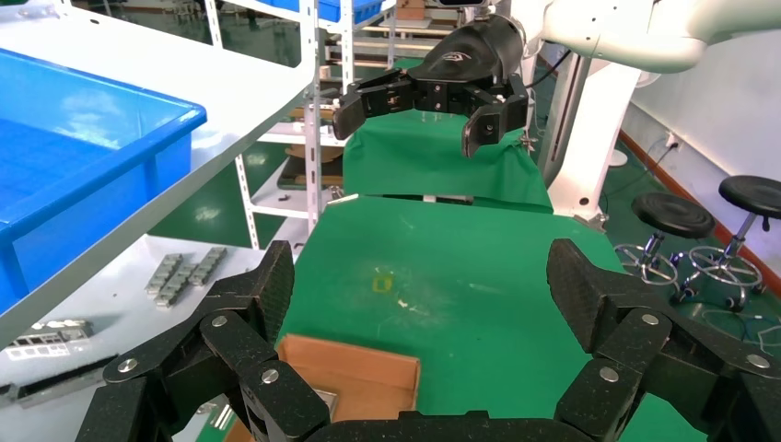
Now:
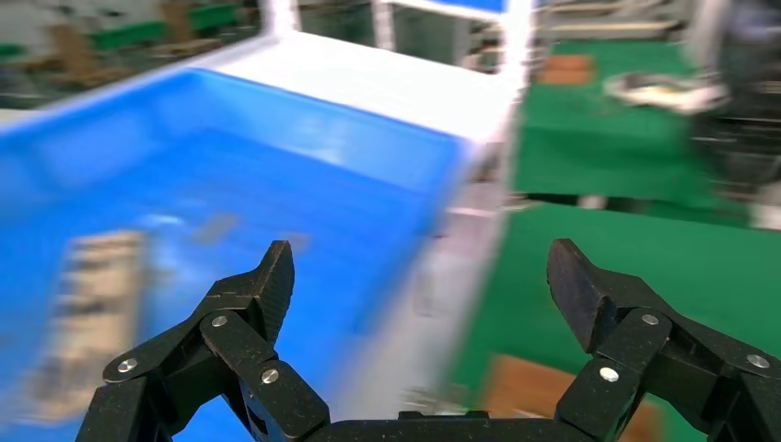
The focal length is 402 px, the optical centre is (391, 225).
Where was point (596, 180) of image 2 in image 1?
[426, 179]
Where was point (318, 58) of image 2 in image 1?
[100, 38]
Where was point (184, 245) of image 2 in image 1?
out of view
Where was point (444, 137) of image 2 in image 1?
[181, 104]
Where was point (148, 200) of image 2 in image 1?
out of view
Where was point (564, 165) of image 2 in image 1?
[400, 167]
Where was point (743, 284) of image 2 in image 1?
[516, 255]
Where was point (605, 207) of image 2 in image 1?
[439, 205]
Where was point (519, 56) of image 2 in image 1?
[311, 49]
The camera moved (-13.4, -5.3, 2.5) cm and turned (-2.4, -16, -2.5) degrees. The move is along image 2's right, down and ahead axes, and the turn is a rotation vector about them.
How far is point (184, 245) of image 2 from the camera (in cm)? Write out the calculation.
Match in image 1: out of view, so can't triangulate
Depth by eye: about 34.1 cm
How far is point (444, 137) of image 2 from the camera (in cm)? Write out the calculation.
Match in image 1: (181, 104)
Lens distortion: small
Without the rotation = (181, 104) rotated by (2.4, 16, 2.5) degrees = (312, 92)
Parallax in x = 312 - 444 = -132 px
Pixels from centre = 312 - 391 = -79 px
Depth = (focal length * move right - pixels from centre * move ahead) / parallax = (402 * (-13.4) - (-79) * 2.5) / (-132) = (-5386.8 - (-197.5)) / (-132) = -5189.3 / (-132) = 39.3 cm
